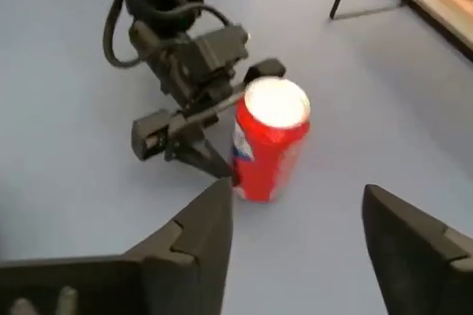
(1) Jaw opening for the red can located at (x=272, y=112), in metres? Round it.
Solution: 0.06 m
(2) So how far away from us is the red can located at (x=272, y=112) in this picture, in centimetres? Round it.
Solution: 25 cm
